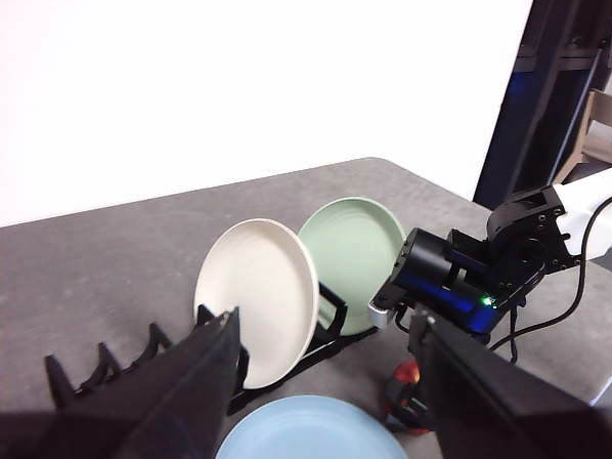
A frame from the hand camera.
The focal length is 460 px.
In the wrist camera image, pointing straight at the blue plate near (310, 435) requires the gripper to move down.
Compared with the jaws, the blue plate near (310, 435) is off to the left.
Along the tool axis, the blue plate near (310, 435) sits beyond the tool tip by 293 millimetres.
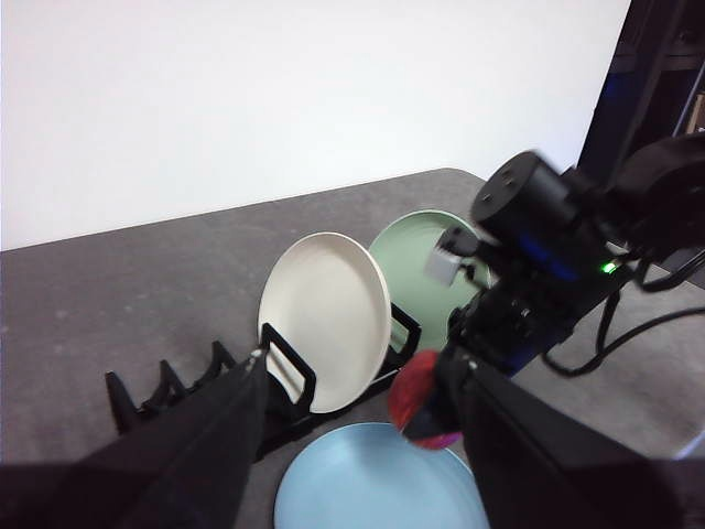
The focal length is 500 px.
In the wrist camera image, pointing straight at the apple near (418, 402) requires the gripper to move down.
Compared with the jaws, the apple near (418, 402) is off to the right.
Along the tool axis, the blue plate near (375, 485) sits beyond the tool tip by 281 millimetres.
